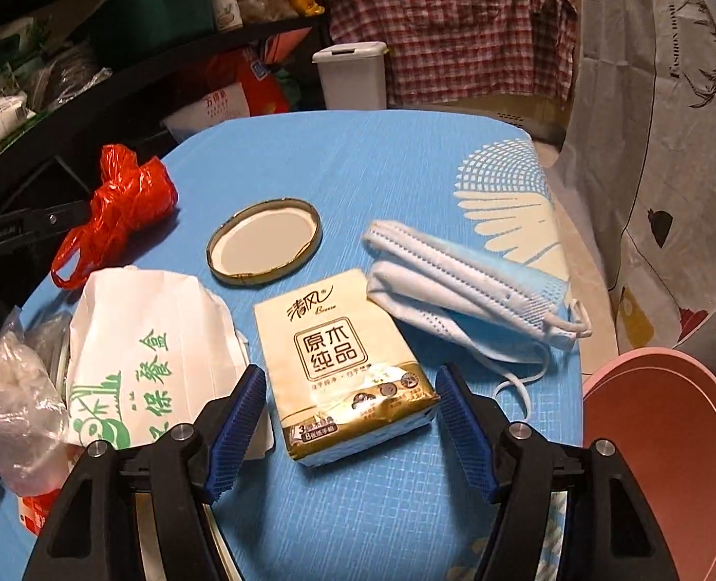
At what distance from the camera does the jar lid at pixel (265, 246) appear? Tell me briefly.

It's 7.6 in away.

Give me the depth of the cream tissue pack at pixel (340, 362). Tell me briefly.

4.3 in, roughly.

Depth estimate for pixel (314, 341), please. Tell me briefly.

Pixel (314, 341) sits about 4.6 in away.

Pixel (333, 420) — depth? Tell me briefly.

About 3.8 in.

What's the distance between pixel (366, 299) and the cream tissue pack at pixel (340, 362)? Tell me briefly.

My estimate is 1.2 in.

